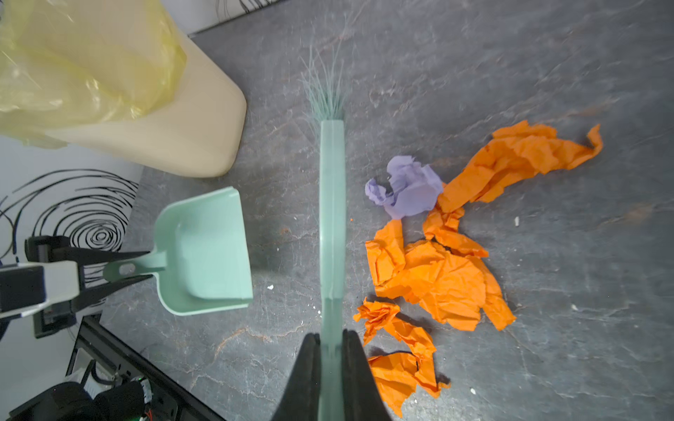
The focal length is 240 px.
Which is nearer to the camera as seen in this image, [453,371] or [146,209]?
[453,371]

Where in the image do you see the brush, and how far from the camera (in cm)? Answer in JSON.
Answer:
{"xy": [332, 204], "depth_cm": 8.6}

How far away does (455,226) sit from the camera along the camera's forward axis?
0.857 feet

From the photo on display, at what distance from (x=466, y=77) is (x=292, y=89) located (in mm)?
273

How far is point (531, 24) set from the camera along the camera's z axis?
273mm

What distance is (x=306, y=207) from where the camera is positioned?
35.9 centimetres

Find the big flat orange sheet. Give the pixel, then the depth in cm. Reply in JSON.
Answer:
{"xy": [437, 284], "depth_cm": 25.2}

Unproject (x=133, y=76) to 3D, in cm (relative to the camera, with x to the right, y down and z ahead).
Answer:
(-23.3, -14.9, 28.0)

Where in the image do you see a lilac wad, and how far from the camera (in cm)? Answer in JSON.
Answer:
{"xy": [404, 189], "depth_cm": 28.6}

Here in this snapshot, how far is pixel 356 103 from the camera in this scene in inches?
13.99

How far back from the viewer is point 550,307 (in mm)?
219

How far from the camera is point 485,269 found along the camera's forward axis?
24.3 cm

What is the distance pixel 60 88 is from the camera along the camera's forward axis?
0.779ft

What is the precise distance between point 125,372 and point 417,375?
54.4cm

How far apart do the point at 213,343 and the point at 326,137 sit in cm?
42.0

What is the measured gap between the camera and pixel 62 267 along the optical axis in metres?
0.216

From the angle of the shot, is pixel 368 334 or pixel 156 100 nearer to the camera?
pixel 368 334

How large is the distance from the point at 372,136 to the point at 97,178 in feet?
2.232

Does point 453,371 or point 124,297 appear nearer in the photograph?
point 453,371

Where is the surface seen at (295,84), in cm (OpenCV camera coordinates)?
(-6.1, -21.0, 42.1)
